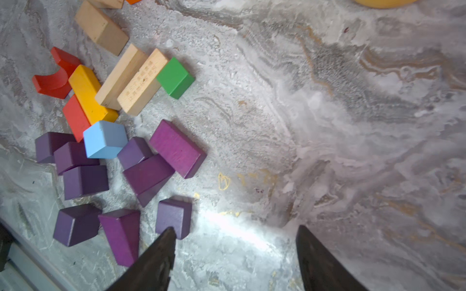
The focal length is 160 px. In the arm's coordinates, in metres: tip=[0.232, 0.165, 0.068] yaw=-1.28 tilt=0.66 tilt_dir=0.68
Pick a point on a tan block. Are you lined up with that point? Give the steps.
Tan block: pixel (133, 59)
Going straight down, the gripper lands at: (252, 210)
Gap right in the picture ≈ -0.127 m
Gap up in the picture ≈ 0.149 m
Picture right, in the arm's axes = (cos(yaw), sin(yaw)) = (cos(-1.28), sin(-1.28)) = (0.287, -0.958)
Picture up, in the arm's axes = (-sin(yaw), cos(yaw)) = (0.958, 0.287)
Move = gap right × picture right + gap up × picture up = -0.127 × (0.287, -0.958) + 0.149 × (0.958, 0.287) = (0.106, 0.164) m
Target = tip + move = (0.232, 0.165) + (0.106, 0.164) = (0.338, 0.329) m
Length of the move = √(0.106² + 0.164²) = 0.195 m
Lined up (within 0.02 m)? 0.195 ≥ 0.02, so no
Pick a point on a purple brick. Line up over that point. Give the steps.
Purple brick: pixel (180, 152)
Going straight down, the gripper lands at: (252, 210)
Gap right in the picture ≈ -0.068 m
Gap up in the picture ≈ 0.051 m
Picture right, in the arm's axes = (cos(yaw), sin(yaw)) = (cos(-1.28), sin(-1.28)) = (0.287, -0.958)
Picture up, in the arm's axes = (-sin(yaw), cos(yaw)) = (0.958, 0.287)
Move = gap right × picture right + gap up × picture up = -0.068 × (0.287, -0.958) + 0.051 × (0.958, 0.287) = (0.029, 0.080) m
Target = tip + move = (0.232, 0.165) + (0.029, 0.080) = (0.261, 0.245) m
Length of the move = √(0.029² + 0.080²) = 0.085 m
Already lined up (within 0.02 m)? 0.085 ≥ 0.02, so no
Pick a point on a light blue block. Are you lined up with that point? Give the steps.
Light blue block: pixel (105, 140)
Going straight down, the gripper lands at: (252, 210)
Gap right in the picture ≈ -0.153 m
Gap up in the picture ≈ 0.064 m
Picture right, in the arm's axes = (cos(yaw), sin(yaw)) = (cos(-1.28), sin(-1.28)) = (0.287, -0.958)
Picture up, in the arm's axes = (-sin(yaw), cos(yaw)) = (0.958, 0.287)
Move = gap right × picture right + gap up × picture up = -0.153 × (0.287, -0.958) + 0.064 × (0.958, 0.287) = (0.017, 0.165) m
Target = tip + move = (0.232, 0.165) + (0.017, 0.165) = (0.249, 0.330) m
Length of the move = √(0.017² + 0.165²) = 0.166 m
Lined up (within 0.02 m)? 0.166 ≥ 0.02, so no
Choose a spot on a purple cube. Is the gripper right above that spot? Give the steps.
Purple cube: pixel (76, 225)
Going straight down, the gripper lands at: (252, 210)
Gap right in the picture ≈ -0.193 m
Gap up in the picture ≈ -0.024 m
Picture right, in the arm's axes = (cos(yaw), sin(yaw)) = (cos(-1.28), sin(-1.28)) = (0.287, -0.958)
Picture up, in the arm's axes = (-sin(yaw), cos(yaw)) = (0.958, 0.287)
Move = gap right × picture right + gap up × picture up = -0.193 × (0.287, -0.958) + (-0.024) × (0.958, 0.287) = (-0.078, 0.178) m
Target = tip + move = (0.232, 0.165) + (-0.078, 0.178) = (0.154, 0.343) m
Length of the move = √((-0.078)² + 0.178²) = 0.194 m
Lined up (within 0.02 m)? 0.194 ≥ 0.02, so no
